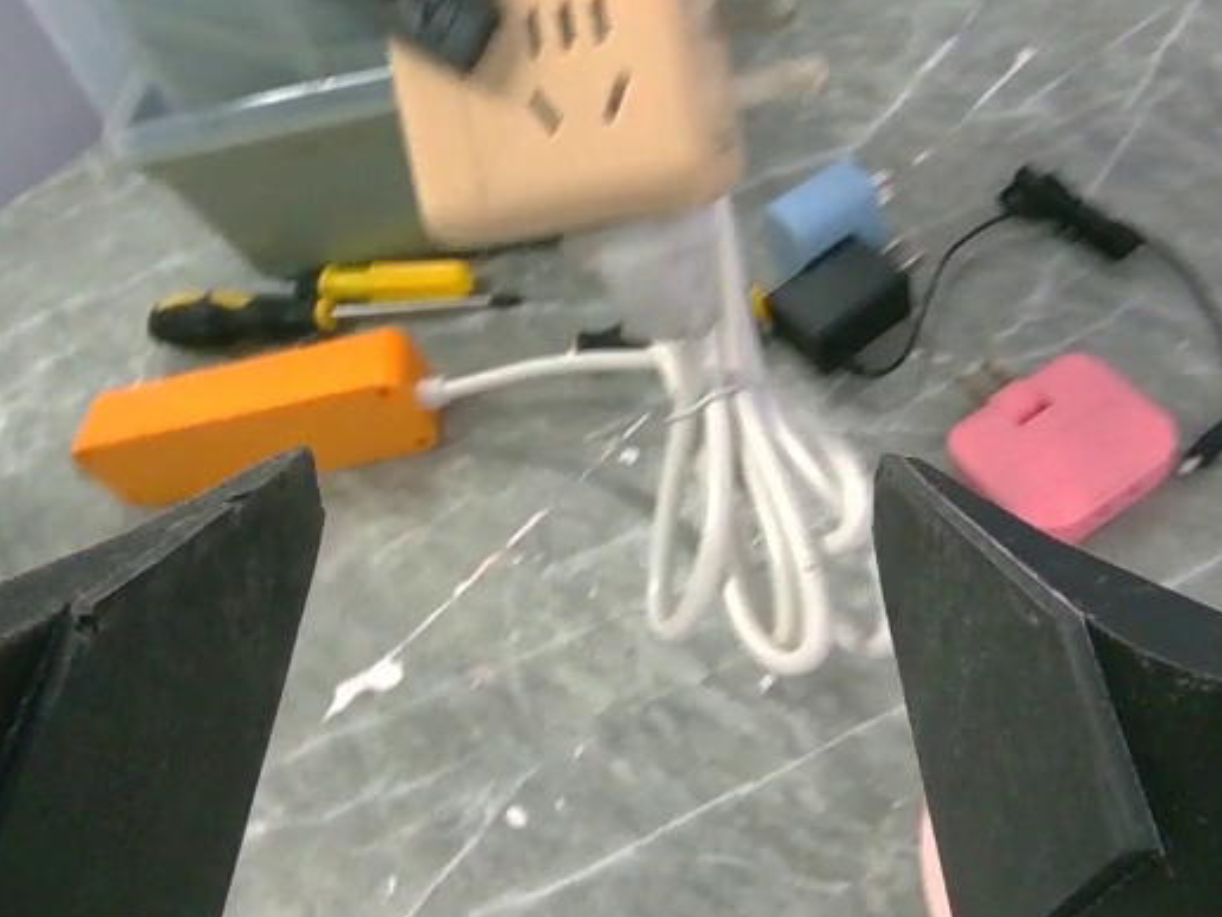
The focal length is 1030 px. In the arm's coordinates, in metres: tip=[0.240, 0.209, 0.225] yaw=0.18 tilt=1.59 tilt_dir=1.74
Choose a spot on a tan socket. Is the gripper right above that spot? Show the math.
Tan socket: at (581, 136)
Spot straight below the gripper: (819, 873)
Offset right in the picture ≈ -0.002 m
Offset up in the picture ≈ 0.067 m
Picture right, in the arm's axes = (cos(yaw), sin(yaw)) = (cos(0.18), sin(0.18)) = (0.984, 0.179)
Picture up, in the arm's axes = (-sin(yaw), cos(yaw)) = (-0.179, 0.984)
Move = offset right · picture right + offset up · picture up = -0.002 · (0.984, 0.179) + 0.067 · (-0.179, 0.984) = (-0.014, 0.066) m
New position = tip + move = (0.240, 0.209) + (-0.014, 0.066) = (0.226, 0.275) m
Length of the move = √((-0.014)² + 0.066²) = 0.067 m
Lined up (within 0.02 m)? 0.067 ≥ 0.02, so no
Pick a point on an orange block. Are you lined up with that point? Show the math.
Orange block: at (178, 432)
Spot straight below the gripper: (819, 873)
Offset right in the picture ≈ -0.247 m
Offset up in the picture ≈ 0.179 m
Picture right, in the arm's axes = (cos(yaw), sin(yaw)) = (cos(0.18), sin(0.18)) = (0.984, 0.179)
Picture up, in the arm's axes = (-sin(yaw), cos(yaw)) = (-0.179, 0.984)
Move = offset right · picture right + offset up · picture up = -0.247 · (0.984, 0.179) + 0.179 · (-0.179, 0.984) = (-0.275, 0.132) m
New position = tip + move = (0.240, 0.209) + (-0.275, 0.132) = (-0.035, 0.341) m
Length of the move = √((-0.275)² + 0.132²) = 0.305 m
Lined up (within 0.02 m)? 0.305 ≥ 0.02, so no
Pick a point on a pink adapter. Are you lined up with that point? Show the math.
Pink adapter: at (1062, 451)
Spot straight below the gripper: (819, 873)
Offset right in the picture ≈ 0.100 m
Offset up in the picture ≈ 0.121 m
Picture right, in the arm's axes = (cos(yaw), sin(yaw)) = (cos(0.18), sin(0.18)) = (0.984, 0.179)
Picture up, in the arm's axes = (-sin(yaw), cos(yaw)) = (-0.179, 0.984)
Move = offset right · picture right + offset up · picture up = 0.100 · (0.984, 0.179) + 0.121 · (-0.179, 0.984) = (0.077, 0.137) m
New position = tip + move = (0.240, 0.209) + (0.077, 0.137) = (0.317, 0.346) m
Length of the move = √(0.077² + 0.137²) = 0.157 m
Lined up (within 0.02 m)? 0.157 ≥ 0.02, so no
